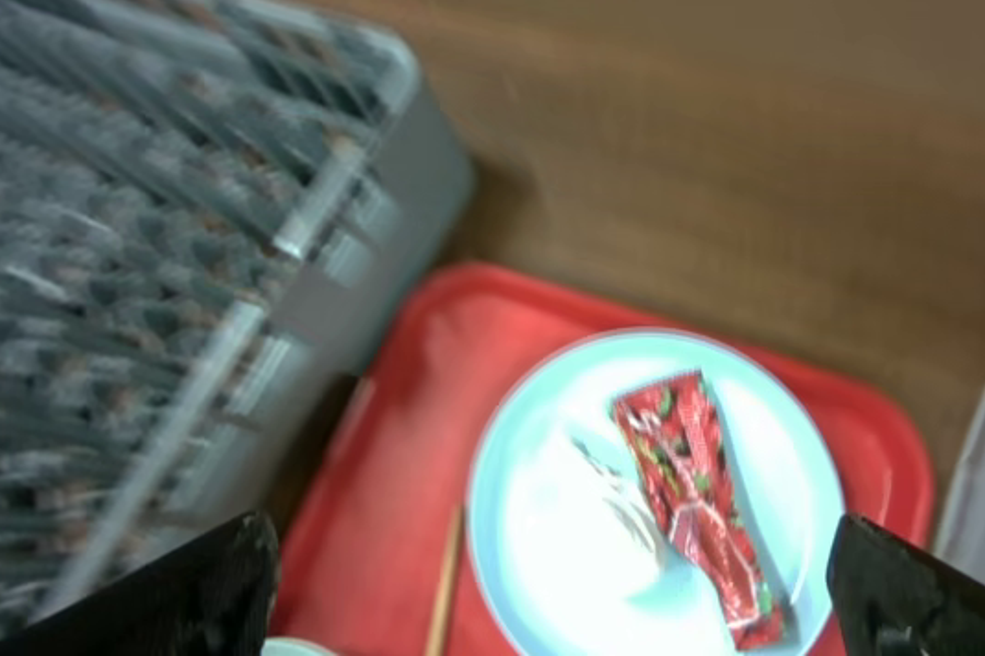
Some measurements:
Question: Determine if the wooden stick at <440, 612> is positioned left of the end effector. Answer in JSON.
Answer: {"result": true}

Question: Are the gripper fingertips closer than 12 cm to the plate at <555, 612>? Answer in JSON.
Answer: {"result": false}

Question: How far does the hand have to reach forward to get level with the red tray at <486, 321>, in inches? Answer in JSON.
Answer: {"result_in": 10.3}

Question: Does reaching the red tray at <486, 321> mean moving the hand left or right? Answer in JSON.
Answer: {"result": "left"}

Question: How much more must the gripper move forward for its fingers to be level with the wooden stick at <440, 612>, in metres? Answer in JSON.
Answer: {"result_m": 0.148}

